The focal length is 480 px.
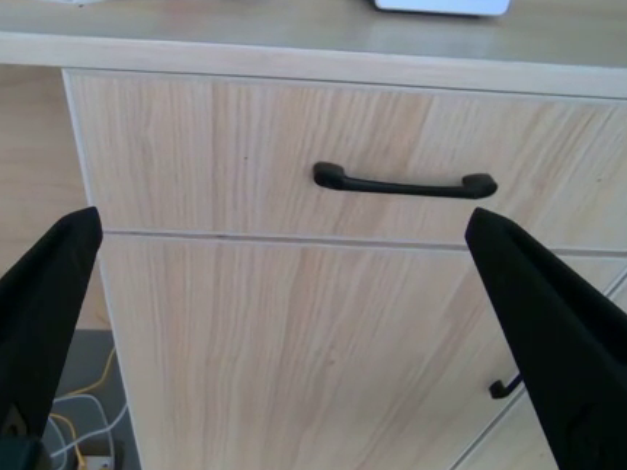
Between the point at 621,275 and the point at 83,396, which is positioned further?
the point at 83,396

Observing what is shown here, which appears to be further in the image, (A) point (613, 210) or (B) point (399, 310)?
(B) point (399, 310)

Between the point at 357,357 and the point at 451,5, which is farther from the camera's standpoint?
the point at 357,357

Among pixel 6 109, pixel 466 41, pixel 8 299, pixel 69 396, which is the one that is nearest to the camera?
pixel 8 299

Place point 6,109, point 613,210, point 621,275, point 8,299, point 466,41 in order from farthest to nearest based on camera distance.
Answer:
point 6,109 → point 621,275 → point 613,210 → point 466,41 → point 8,299

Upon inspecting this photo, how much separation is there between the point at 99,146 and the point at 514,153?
26.1cm

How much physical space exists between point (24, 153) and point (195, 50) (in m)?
0.757

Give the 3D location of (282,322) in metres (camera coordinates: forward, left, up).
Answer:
(0.430, 0.027, -0.078)

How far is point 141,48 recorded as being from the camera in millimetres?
254

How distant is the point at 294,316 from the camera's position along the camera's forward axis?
0.424m

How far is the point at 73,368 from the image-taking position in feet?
3.666

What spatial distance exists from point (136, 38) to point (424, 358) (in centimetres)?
38.6

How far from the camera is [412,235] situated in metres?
0.368

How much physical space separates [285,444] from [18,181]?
70.8 centimetres

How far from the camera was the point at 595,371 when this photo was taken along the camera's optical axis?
0.089m

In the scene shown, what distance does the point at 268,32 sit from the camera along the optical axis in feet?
0.921

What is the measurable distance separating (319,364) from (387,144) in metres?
0.254

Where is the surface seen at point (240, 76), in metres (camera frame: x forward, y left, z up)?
(0.268, 0.040, 0.088)

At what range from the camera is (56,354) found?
0.097 m

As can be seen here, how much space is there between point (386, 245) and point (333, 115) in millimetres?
120

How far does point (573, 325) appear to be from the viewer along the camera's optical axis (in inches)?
3.78

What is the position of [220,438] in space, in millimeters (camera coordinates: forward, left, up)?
(587, 115, -252)

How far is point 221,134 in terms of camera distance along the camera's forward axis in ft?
0.958
